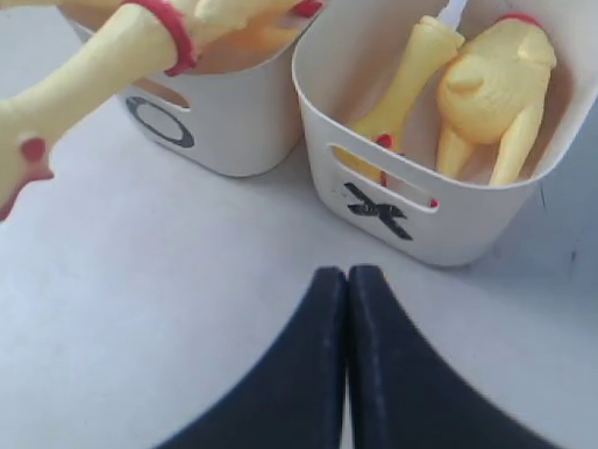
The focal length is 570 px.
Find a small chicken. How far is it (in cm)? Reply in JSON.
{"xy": [492, 88], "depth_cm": 42.8}
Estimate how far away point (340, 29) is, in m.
0.41
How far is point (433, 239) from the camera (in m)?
0.39
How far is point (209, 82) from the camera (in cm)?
35.6
